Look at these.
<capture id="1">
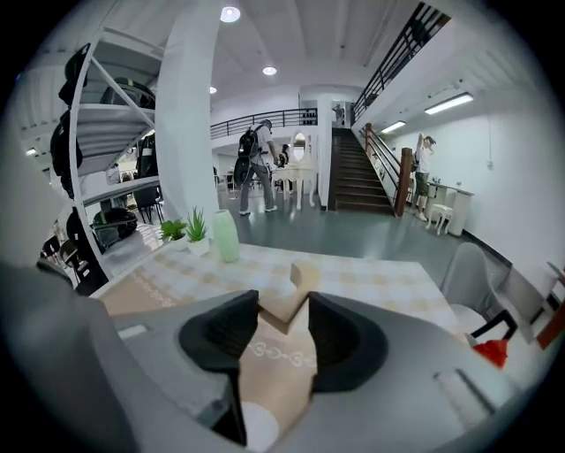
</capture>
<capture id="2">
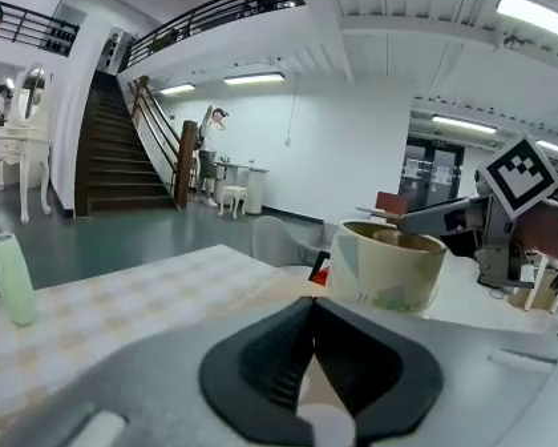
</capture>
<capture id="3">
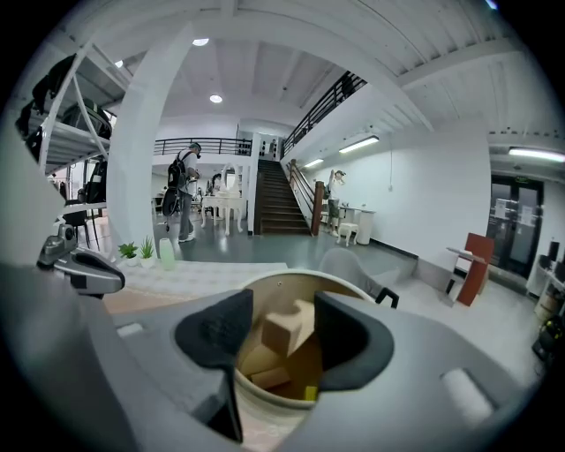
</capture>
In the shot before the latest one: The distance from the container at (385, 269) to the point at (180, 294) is 0.36 metres.
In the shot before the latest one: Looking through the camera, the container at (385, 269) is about 0.22 metres away.
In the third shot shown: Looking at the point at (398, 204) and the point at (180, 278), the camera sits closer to the point at (180, 278).
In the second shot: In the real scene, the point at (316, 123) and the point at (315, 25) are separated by 1.56 metres, point to point.
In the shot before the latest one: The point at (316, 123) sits 2.97 metres from the camera.
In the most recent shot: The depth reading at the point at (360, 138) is 2.61 metres.
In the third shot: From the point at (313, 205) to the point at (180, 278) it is 2.97 metres.
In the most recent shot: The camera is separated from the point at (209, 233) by 2.69 metres.
